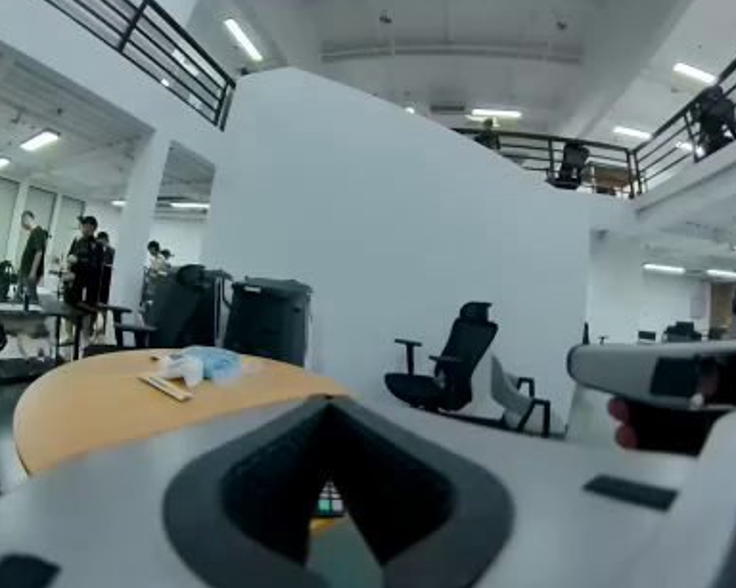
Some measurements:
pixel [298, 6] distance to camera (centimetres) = 350
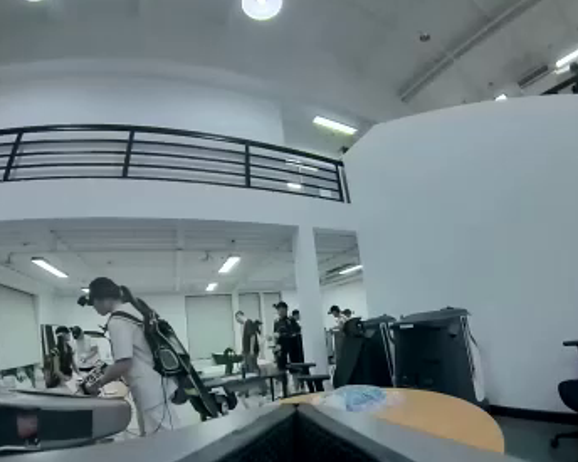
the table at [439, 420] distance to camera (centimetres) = 61
